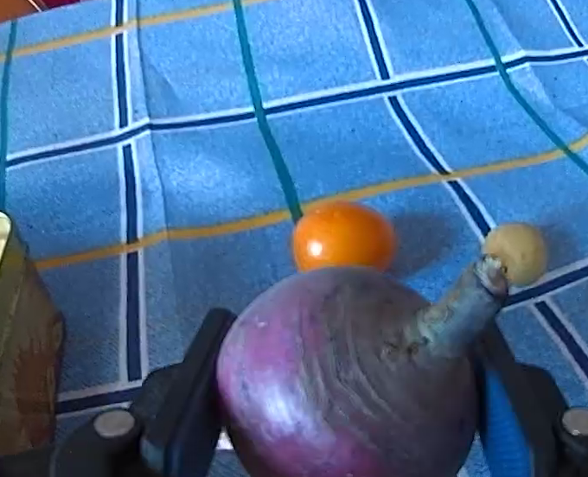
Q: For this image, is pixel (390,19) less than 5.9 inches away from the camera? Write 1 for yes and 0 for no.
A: 0
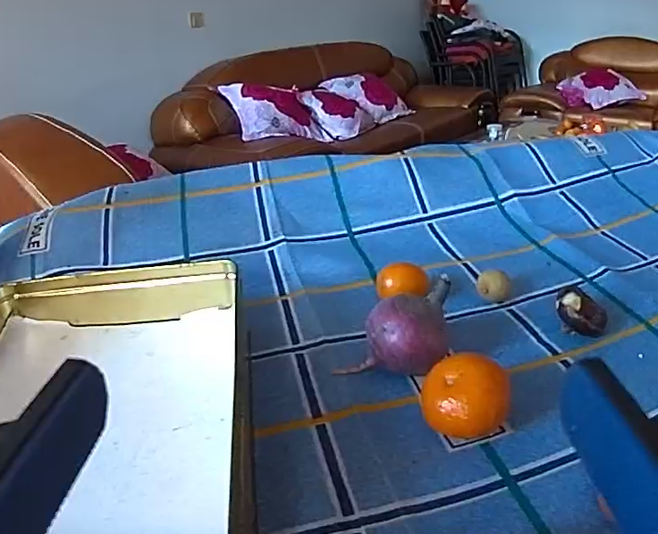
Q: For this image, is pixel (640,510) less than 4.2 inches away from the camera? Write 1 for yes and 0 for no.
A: 1
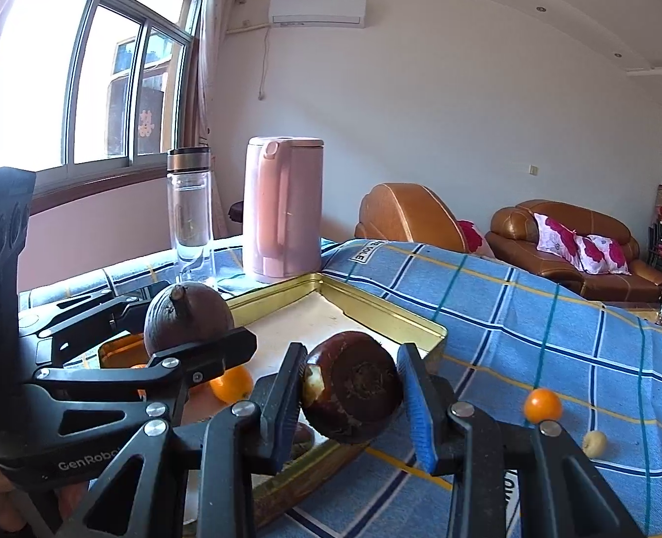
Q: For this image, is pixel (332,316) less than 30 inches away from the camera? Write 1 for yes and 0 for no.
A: 1
